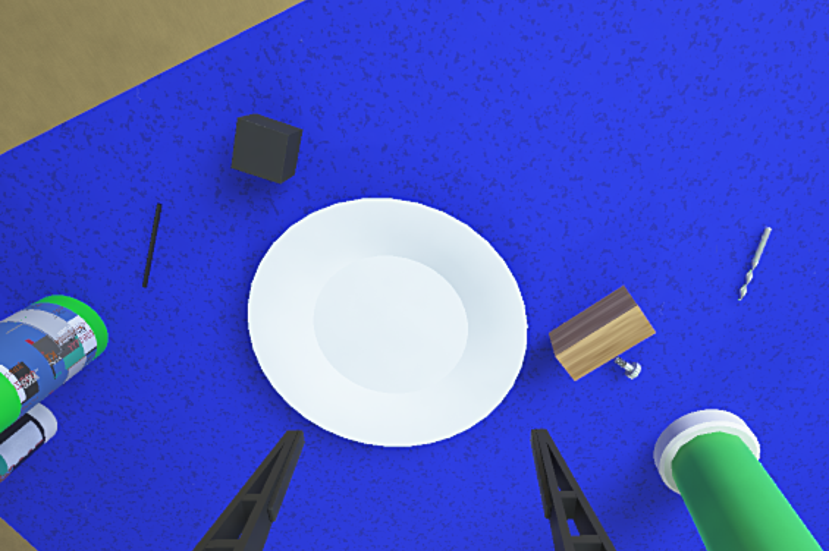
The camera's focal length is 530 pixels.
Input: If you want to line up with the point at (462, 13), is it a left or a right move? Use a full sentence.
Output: To reach the point at (462, 13), the hand has to go right.
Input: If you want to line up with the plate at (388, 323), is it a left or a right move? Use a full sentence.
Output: To reach the plate at (388, 323), the hand has to go left.
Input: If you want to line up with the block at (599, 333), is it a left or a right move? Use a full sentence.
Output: To reach the block at (599, 333), the hand has to go right.
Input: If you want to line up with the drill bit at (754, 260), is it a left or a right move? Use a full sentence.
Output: To reach the drill bit at (754, 260), the hand has to go right.
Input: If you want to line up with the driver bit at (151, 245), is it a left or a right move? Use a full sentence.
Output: To reach the driver bit at (151, 245), the hand has to go left.
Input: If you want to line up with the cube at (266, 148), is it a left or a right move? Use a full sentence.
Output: To reach the cube at (266, 148), the hand has to go left.
